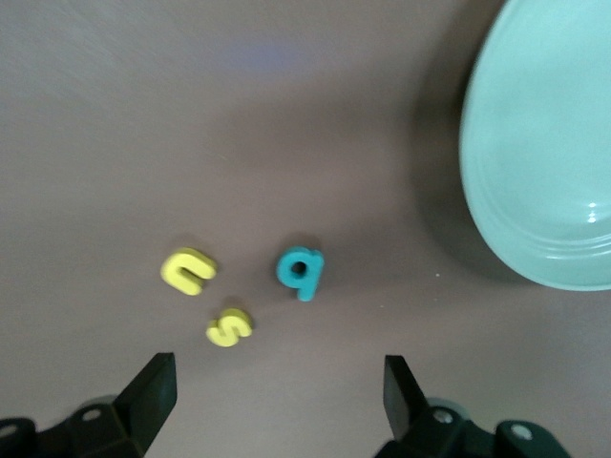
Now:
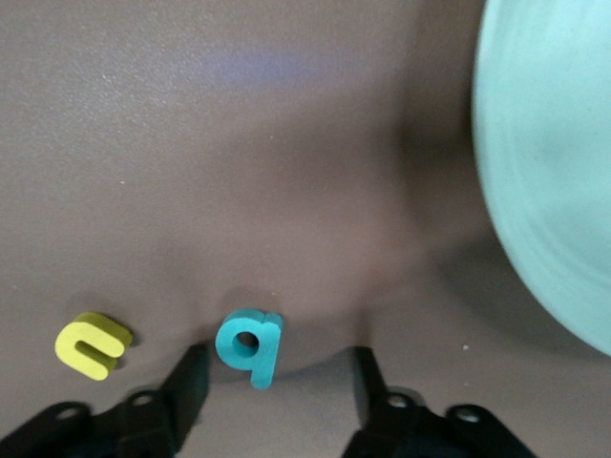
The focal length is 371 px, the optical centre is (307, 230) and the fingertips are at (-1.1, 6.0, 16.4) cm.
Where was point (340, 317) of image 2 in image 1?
[358, 251]
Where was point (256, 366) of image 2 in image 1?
[303, 285]
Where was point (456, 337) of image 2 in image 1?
[432, 267]
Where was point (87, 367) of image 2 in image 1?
[184, 286]
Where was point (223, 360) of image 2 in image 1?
[281, 281]
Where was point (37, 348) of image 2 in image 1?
[144, 272]
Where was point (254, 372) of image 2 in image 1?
[301, 289]
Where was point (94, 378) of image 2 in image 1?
[188, 293]
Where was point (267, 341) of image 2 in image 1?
[313, 268]
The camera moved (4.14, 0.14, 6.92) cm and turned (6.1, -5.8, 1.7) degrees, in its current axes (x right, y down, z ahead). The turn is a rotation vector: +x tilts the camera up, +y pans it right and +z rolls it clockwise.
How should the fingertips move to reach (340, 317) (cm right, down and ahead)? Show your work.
Same point in image 1: (358, 251)
Lens distortion: small
With the camera's turn undone = (358, 251) rotated by (-6.1, 5.8, -1.7) degrees = (399, 290)
Disparity in x = 399 - 340 = 59 px
Pixels from centre = 399 - 307 = 92 px
Depth = (focal length · move right - pixels from centre · move ahead) / disparity = (371 · 4.14 - 92 · 6.92) / 59 = (1535.94 - 636.64) / 59 = 899.3 / 59 = 15.2 cm
Right of the camera = (x - centre x) · depth / focal length = (340 - 307) · 15.2 / 371 = 1.4 cm
Down from the camera = (y - centre y) · depth / focal length = (317 - 230) · 15.2 / 371 = 3.6 cm
Offset = (right, down, depth) - fingertips = (1.4, 3.6, 15.2) - (-1.1, 6.0, 16.4) = (2.5, -2.4, -1.2) cm
Is that point where the fingertips would close? no
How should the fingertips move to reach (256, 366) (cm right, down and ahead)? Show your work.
Same point in image 1: (303, 285)
Lens distortion: small
With the camera's turn undone = (303, 285) rotated by (-6.1, 5.8, -1.7) degrees = (343, 326)
Disparity in x = 343 - 256 = 87 px
Pixels from centre = 343 - 307 = 36 px
Depth = (focal length · move right - pixels from centre · move ahead) / disparity = (371 · 4.14 - 36 · 6.92) / 87 = (1535.94 - 249.12) / 87 = 1286.82 / 87 = 14.8 cm
Right of the camera = (x - centre x) · depth / focal length = (256 - 307) · 14.8 / 371 = -2.0 cm
Down from the camera = (y - centre y) · depth / focal length = (366 - 230) · 14.8 / 371 = 5.4 cm
Offset = (right, down, depth) - fingertips = (-2.0, 5.4, 14.8) - (-1.1, 6.0, 16.4) = (-0.9, -0.6, -1.6) cm
Is that point where the fingertips would close? yes
